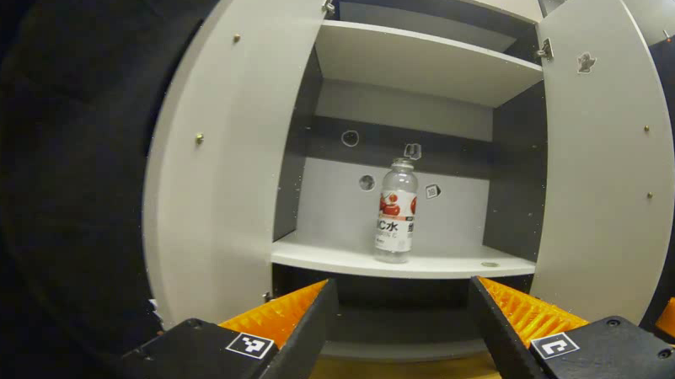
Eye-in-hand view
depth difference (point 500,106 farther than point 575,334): 20.5 inches
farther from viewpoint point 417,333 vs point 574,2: point 417,333
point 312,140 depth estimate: 25.8 inches
